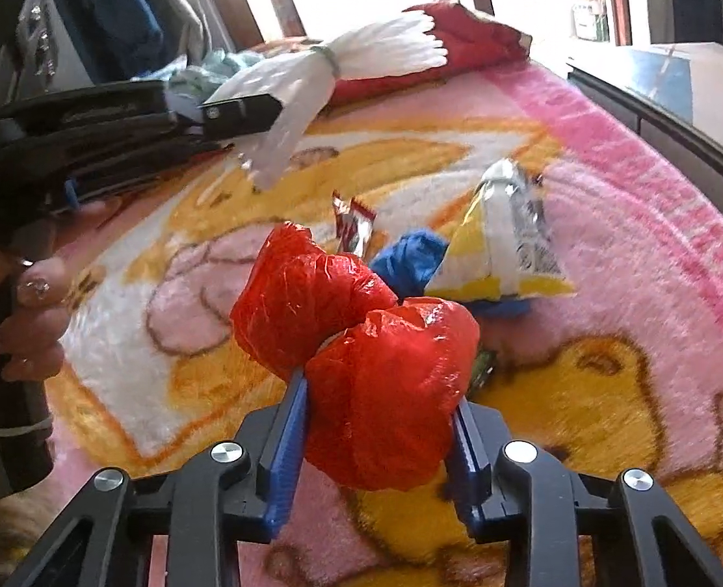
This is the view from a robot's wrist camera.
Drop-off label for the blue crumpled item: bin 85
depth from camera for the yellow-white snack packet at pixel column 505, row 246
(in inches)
7.5
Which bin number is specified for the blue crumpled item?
The blue crumpled item should go in bin 85.
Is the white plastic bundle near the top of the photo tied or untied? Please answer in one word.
Tied
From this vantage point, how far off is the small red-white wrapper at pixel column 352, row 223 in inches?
10.6
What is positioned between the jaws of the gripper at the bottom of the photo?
A crumpled, shiny red plastic bundle is between the jaws of the gripper.
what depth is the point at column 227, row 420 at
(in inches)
8.3
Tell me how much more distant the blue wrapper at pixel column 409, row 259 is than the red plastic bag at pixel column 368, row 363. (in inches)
4.6
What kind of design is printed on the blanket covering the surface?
The blanket is printed with brown-outlined, cartoon-like figures in yellow-orange on a pink background.
